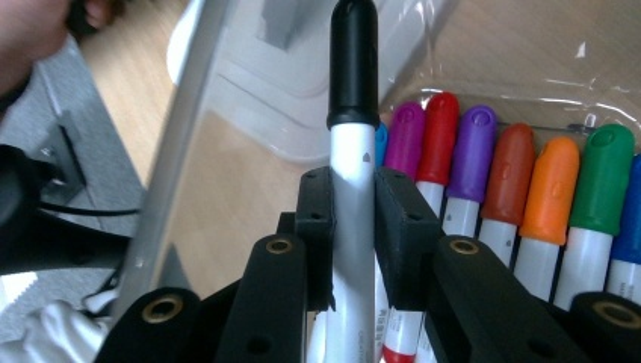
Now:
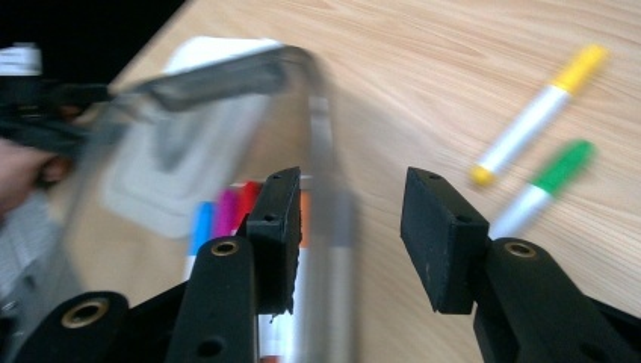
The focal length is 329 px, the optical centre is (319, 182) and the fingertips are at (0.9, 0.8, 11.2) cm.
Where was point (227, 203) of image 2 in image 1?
[407, 128]
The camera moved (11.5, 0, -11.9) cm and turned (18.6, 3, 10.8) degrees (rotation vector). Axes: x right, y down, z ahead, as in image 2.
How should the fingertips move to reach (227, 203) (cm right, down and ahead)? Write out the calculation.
Match in image 1: (407, 128)
Lens distortion: small
Corrected for the turn = (407, 128) rotated by (-18.6, -3, -10.8) degrees = (387, 221)
Parallax in x = 387 − 227 = 160 px
Pixels from centre = 387 − 319 = 68 px
Depth = (focal length × move right − pixels from centre × move ahead) / parallax = (329 × 11.5 − 68 × (-11.9)) / 160 = (3783.5 − (-809.2)) / 160 = 4592.7 / 160 = 28.7 cm
Right of the camera = (x − centre x) × depth / focal length = (227 − 319) × 28.7 / 329 = -8.0 cm
Down from the camera = (y − centre y) × depth / focal length = (203 − 182) × 28.7 / 329 = 1.8 cm
Offset = (right, down, depth) − fingertips = (-8.0, 1.8, 28.7) − (0.9, 0.8, 11.2) = (-8.9, 1.0, 17.5) cm
Between the fingers? no
